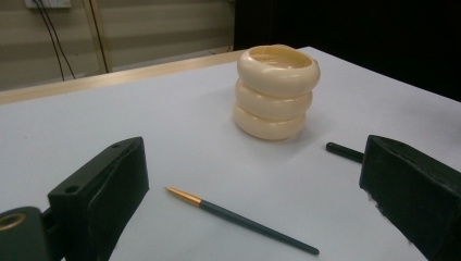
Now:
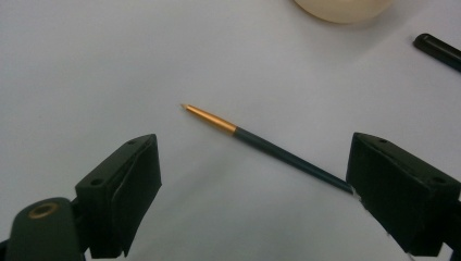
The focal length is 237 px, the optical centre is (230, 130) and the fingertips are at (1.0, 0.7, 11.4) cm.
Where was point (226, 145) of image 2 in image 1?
[195, 214]
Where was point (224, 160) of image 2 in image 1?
[195, 225]
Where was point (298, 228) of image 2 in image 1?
out of view
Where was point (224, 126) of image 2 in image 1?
[192, 199]
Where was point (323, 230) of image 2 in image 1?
out of view
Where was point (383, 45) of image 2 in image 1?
[305, 150]
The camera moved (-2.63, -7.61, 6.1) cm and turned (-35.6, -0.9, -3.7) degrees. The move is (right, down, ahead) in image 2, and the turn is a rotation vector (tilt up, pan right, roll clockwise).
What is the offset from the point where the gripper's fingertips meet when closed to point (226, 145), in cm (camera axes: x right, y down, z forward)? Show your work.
In image 1: (195, 214)
Lens distortion: small
Corrected for the turn = (195, 214) rotated by (35.6, 0.9, 3.7) degrees = (199, 59)
Disparity in y = 59 - 145 = -86 px
Pixels from centre = 59 - 130 = -71 px
Depth = (focal length × move down - pixels from centre × move ahead) / disparity = (237 × (-7.61) - (-71) × 6.1) / (-86) = (-1803.57 - (-433.1)) / (-86) = -1370.47 / (-86) = 15.9 cm
Right of the camera = (x - centre x) × depth / focal length = (226 - 230) × 15.9 / 237 = -0.3 cm
Down from the camera = (y - centre y) × depth / focal length = (145 - 130) × 15.9 / 237 = 1.0 cm
From the fingertips = (right, down, depth) - fingertips = (-0.3, 1.0, 15.9) - (1.0, 0.7, 11.4) = (-1.3, 0.3, 4.5) cm
Would the fingertips close on that exact spot? no
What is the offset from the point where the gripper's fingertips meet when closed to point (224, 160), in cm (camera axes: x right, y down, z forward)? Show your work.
In image 1: (195, 225)
Lens distortion: small
Corrected for the turn = (195, 225) rotated by (35.6, 0.9, 3.7) degrees = (199, 70)
Disparity in y = 70 - 160 = -90 px
Pixels from centre = 70 - 130 = -60 px
Depth = (focal length × move down - pixels from centre × move ahead) / disparity = (237 × (-7.61) - (-60) × 6.1) / (-90) = (-1803.57 - (-366)) / (-90) = -1437.57 / (-90) = 16.0 cm
Right of the camera = (x - centre x) × depth / focal length = (224 - 230) × 16.0 / 237 = -0.4 cm
Down from the camera = (y - centre y) × depth / focal length = (160 - 130) × 16.0 / 237 = 2.0 cm
From the fingertips = (right, down, depth) - fingertips = (-0.4, 2.0, 16.0) - (1.0, 0.7, 11.4) = (-1.4, 1.3, 4.6) cm
Would the fingertips close on that exact spot? no
